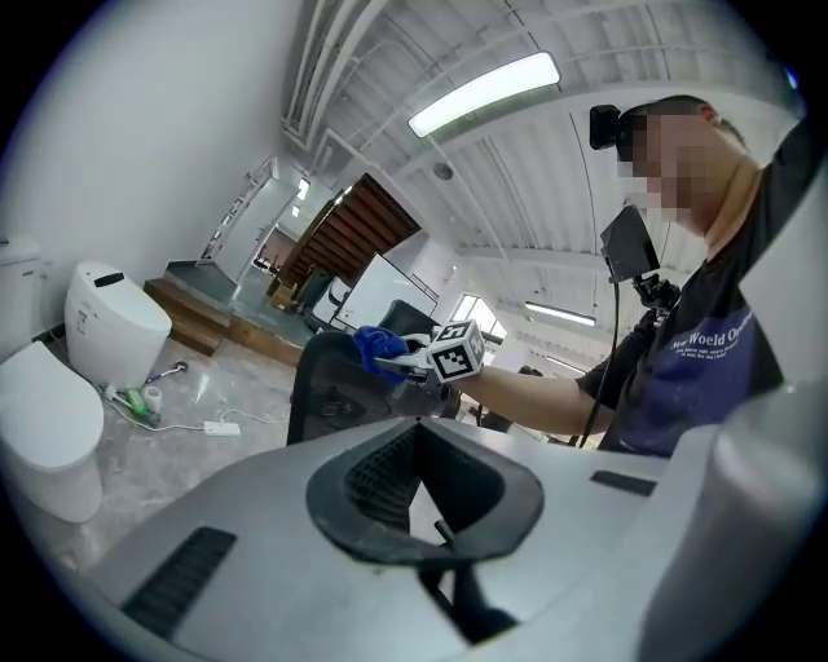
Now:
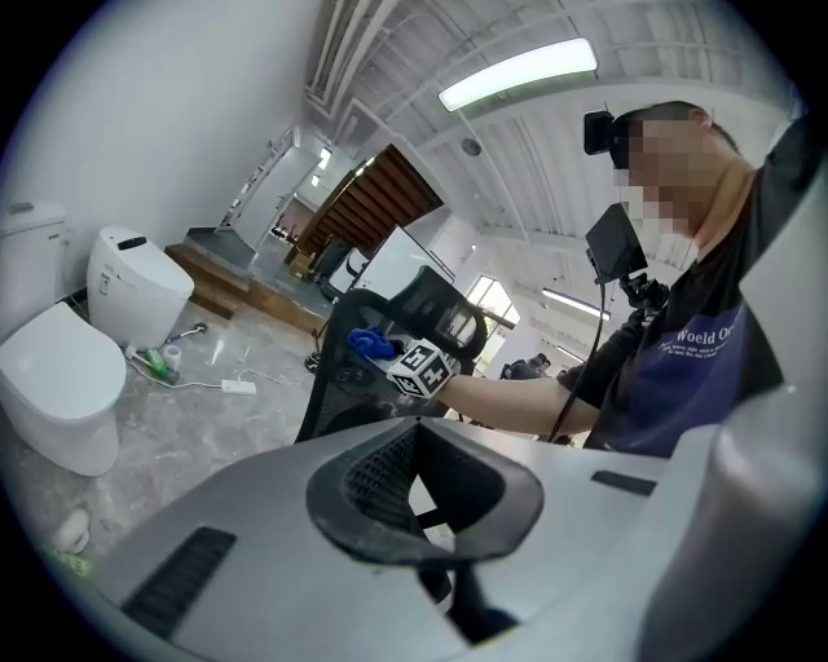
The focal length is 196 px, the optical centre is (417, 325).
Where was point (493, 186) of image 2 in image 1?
[468, 208]
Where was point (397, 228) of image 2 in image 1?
[377, 255]
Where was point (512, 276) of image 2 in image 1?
[495, 292]
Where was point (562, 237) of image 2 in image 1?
[539, 251]
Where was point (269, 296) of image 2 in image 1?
[251, 331]
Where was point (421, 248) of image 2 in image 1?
[402, 274]
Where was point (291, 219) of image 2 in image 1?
[274, 249]
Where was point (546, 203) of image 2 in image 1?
[520, 220]
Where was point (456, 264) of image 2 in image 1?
[438, 285]
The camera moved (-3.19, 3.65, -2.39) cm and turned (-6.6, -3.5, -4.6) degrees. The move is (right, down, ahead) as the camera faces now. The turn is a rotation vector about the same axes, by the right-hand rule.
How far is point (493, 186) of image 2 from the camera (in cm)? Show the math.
Match in image 1: (468, 208)
Lens distortion: too large to triangulate
Depth by eye ≈ 212.2 cm
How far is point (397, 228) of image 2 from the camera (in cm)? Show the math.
Match in image 1: (377, 255)
Lens distortion: small
With the camera's turn undone = (377, 255) rotated by (6.6, 3.5, 4.6) degrees = (395, 227)
Parallax in x = 395 - 397 = -2 px, too small to triangulate
Depth by eye ≈ 210.9 cm
